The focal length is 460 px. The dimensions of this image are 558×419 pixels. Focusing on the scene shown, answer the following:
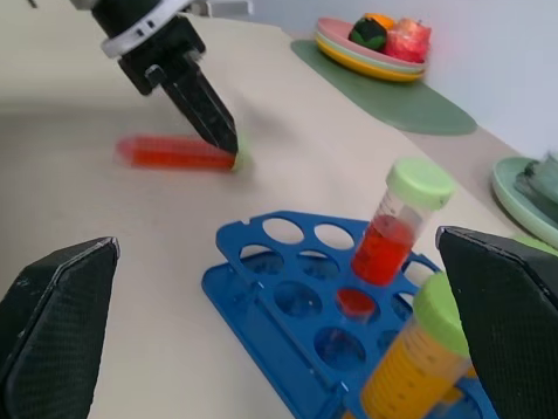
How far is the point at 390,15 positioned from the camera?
0.81 m

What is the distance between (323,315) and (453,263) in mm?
163

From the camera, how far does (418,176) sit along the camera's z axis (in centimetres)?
25.5

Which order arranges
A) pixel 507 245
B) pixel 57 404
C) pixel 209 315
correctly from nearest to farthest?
pixel 57 404
pixel 507 245
pixel 209 315

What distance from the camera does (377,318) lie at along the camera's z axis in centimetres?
26.4

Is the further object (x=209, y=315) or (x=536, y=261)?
(x=209, y=315)

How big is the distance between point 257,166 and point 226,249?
17.6cm

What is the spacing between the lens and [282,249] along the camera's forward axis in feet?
0.95

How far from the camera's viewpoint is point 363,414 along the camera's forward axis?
21.2cm

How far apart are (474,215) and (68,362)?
49.8 cm

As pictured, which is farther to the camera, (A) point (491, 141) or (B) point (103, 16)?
(A) point (491, 141)

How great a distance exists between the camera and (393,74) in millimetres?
747

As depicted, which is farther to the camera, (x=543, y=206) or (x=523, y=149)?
(x=523, y=149)

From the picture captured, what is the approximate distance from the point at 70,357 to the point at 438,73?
772 mm

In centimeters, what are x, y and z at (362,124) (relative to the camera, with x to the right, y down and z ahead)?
(10.7, -11.1, 61.6)

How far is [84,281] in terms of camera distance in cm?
7.8

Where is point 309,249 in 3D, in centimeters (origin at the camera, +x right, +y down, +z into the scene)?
(1.9, 2.6, 29.7)

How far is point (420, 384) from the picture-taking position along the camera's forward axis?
0.19 meters

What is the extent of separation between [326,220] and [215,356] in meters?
0.12

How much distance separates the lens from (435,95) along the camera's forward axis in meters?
0.79

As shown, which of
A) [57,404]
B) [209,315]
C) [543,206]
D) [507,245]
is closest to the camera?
[57,404]

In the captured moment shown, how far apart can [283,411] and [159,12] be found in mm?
266

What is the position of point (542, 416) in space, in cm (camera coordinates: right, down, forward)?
(3.9, 3.1, 7.1)
